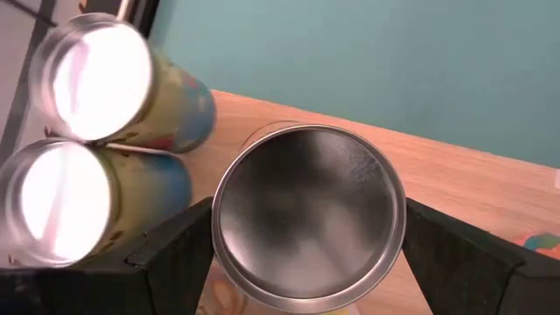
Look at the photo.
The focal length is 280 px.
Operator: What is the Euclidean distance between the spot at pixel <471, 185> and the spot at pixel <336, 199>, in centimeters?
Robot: 16.4 cm
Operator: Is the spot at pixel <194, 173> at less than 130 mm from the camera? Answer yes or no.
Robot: no
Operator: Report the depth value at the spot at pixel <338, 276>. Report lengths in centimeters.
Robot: 10.7 cm
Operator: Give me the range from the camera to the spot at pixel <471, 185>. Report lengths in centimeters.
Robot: 21.2 cm
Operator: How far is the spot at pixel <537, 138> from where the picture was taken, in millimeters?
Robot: 247 mm
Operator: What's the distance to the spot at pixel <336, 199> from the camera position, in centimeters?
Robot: 10.3 cm
